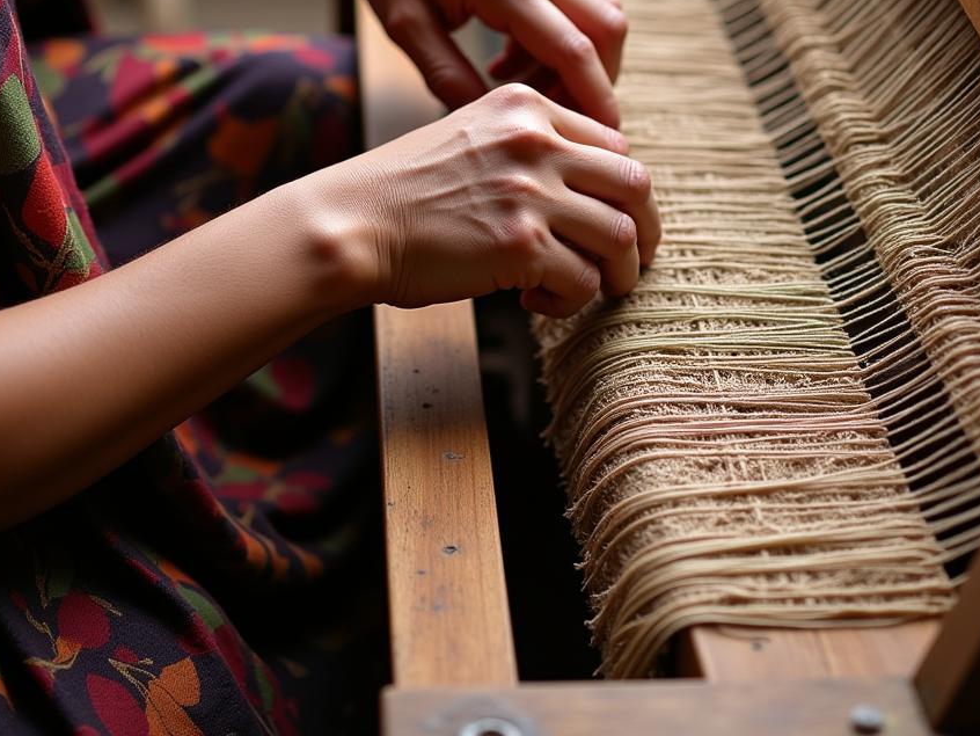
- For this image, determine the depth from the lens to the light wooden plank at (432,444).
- 1.22 metres
